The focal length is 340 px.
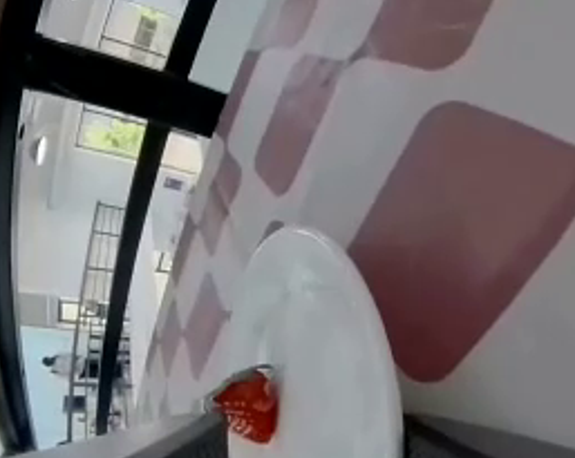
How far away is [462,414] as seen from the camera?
0.278 feet

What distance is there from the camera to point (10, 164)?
1.056 ft

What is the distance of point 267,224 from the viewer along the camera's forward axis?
21.0 cm

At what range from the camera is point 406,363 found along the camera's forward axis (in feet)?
0.344

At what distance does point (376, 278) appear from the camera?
4.89 inches
